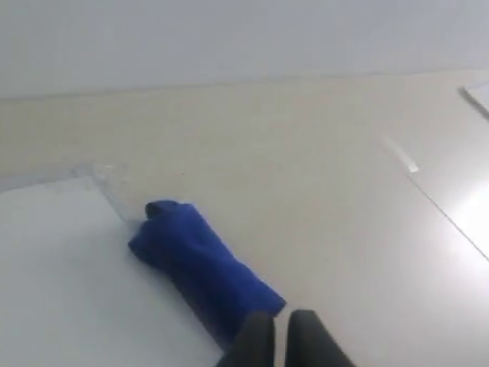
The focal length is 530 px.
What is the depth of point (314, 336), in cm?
10.6
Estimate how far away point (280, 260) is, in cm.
60.3
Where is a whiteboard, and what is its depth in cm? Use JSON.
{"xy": [28, 321], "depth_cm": 42.2}
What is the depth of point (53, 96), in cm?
59.1
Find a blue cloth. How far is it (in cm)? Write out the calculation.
Pixel: (204, 268)
Edge pixels: (179, 291), (226, 246)
Size in pixels = sqrt((226 - 179)^2 + (291 - 246)^2) = 65 px
Physical size: about 6.3 cm
Distance = focal length * physical size / size in pixels = 530 * 6.3 / 65 = 51.4 cm
